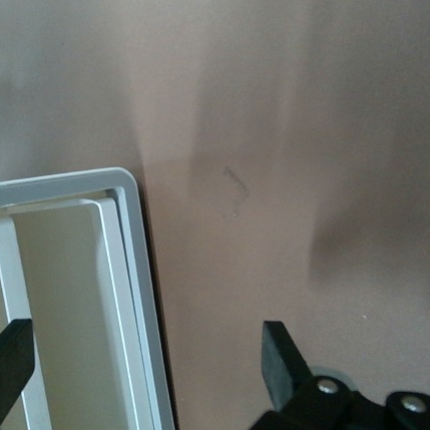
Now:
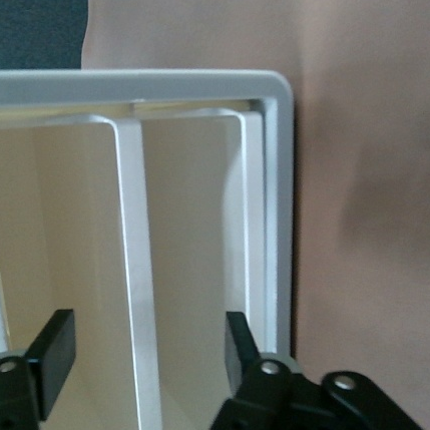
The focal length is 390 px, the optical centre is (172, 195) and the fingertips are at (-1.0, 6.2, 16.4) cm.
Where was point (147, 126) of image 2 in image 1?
[22, 219]
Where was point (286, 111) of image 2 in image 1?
[133, 195]
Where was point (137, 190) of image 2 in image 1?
[16, 275]
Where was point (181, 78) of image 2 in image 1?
[44, 182]
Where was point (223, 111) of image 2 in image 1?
[83, 201]
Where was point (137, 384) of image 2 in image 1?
out of view
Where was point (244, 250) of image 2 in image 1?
[118, 318]
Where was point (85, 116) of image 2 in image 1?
out of view
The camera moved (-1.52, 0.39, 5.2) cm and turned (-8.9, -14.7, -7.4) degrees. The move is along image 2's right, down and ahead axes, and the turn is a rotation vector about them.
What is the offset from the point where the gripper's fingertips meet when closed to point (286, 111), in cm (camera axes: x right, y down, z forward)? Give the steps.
In image 1: (133, 195)
Lens distortion: small
Without the rotation = (133, 195) rotated by (8.9, 14.7, 7.4) degrees = (238, 135)
Shift in x = 238 - 286 = -48 px
Pixels from centre = 238 - 172 = 66 px
Depth = (focal length * move right - pixels from centre * move ahead) / shift = (390 * (-1.52) - 66 * 5.2) / (-48) = (-592.8 - 343.2) / (-48) = -936 / (-48) = 19.5 cm
Right of the camera = (x - centre x) * depth / focal length = (286 - 172) * 19.5 / 390 = 5.7 cm
Down from the camera = (y - centre y) * depth / focal length = (111 - 195) * 19.5 / 390 = -4.2 cm
Offset = (right, down, depth) - fingertips = (5.7, -4.2, 19.5) - (-1.0, 6.2, 16.4) = (6.7, -10.4, 3.1) cm
Between the fingers? no
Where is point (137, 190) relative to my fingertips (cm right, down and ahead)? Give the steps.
In image 1: (16, 275)
Lens distortion: small, but the shift is too small to rely on once the turn is undone
Depth ~ 17.5 cm
Right of the camera = (x - centre x) * depth / focal length = (137 - 172) * 17.5 / 390 = -1.6 cm
Down from the camera = (y - centre y) * depth / focal length = (190 - 195) * 17.5 / 390 = -0.2 cm
Offset = (right, down, depth) - fingertips = (-1.6, -0.2, 17.5) - (-1.0, 6.2, 16.4) = (-0.6, -6.4, 1.1) cm
Between the fingers? no
